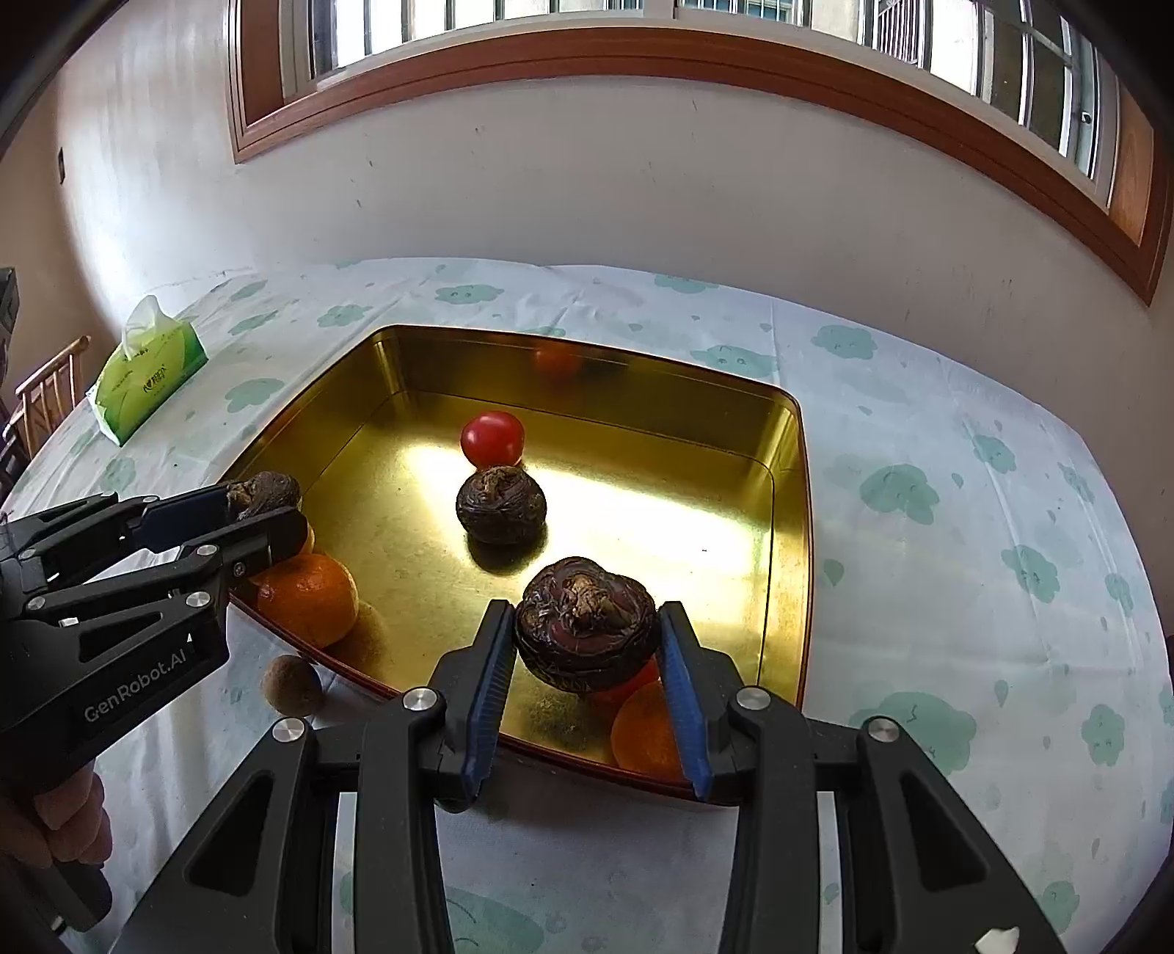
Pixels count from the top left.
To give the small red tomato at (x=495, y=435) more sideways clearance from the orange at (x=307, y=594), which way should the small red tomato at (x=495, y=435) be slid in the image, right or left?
Right

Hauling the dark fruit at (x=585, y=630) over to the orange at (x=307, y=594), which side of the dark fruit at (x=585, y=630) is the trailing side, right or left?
Right

